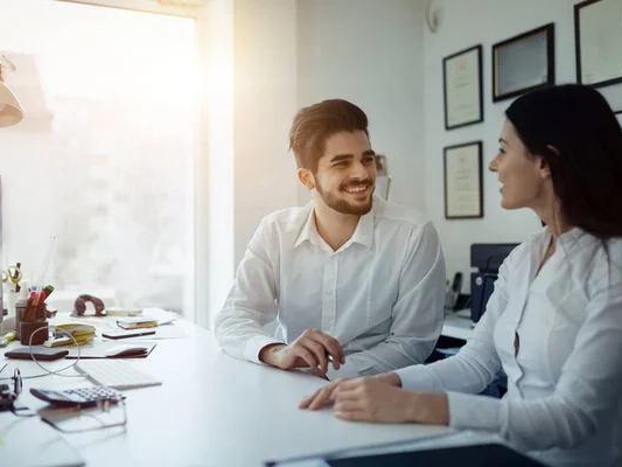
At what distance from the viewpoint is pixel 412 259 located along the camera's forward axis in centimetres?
184

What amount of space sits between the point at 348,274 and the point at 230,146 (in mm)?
1307

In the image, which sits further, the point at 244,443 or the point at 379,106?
the point at 379,106

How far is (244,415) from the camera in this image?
1.08m

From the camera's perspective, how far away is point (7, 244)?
2897mm

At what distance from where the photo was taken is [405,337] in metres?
1.76

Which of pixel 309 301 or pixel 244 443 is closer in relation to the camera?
pixel 244 443

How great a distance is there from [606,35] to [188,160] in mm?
2088

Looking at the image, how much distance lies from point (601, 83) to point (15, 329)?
2356mm

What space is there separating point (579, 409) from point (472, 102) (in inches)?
89.5

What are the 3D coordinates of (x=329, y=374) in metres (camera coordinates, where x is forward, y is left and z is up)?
(1.74, -0.05, -0.40)

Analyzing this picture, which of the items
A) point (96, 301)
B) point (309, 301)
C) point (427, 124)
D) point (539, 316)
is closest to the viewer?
point (539, 316)

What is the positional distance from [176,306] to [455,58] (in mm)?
1999

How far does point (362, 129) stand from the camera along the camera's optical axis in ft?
6.59

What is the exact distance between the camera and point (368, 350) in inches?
68.8

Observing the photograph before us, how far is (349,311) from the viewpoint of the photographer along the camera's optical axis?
1872 millimetres

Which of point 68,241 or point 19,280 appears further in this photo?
point 68,241

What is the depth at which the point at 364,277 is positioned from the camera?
1903mm

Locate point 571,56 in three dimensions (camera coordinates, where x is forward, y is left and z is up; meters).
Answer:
(2.59, -1.10, 0.75)

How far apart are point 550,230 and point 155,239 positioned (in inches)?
91.1

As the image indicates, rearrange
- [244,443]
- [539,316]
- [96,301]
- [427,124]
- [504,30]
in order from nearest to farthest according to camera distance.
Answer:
[244,443], [539,316], [96,301], [504,30], [427,124]

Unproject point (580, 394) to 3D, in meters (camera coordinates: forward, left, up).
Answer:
(1.06, -0.47, -0.28)

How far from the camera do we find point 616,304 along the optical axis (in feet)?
3.60
